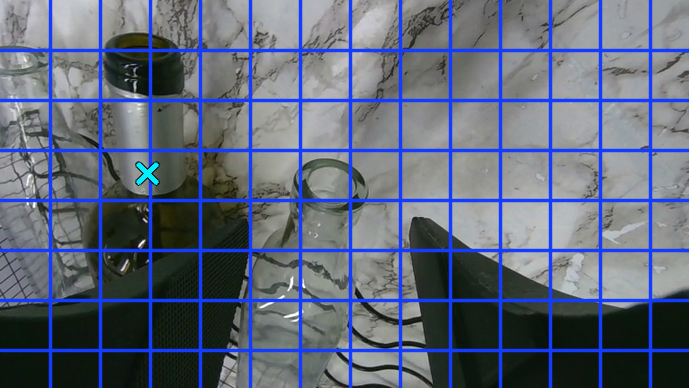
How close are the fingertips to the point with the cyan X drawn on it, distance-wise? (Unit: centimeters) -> 9.0
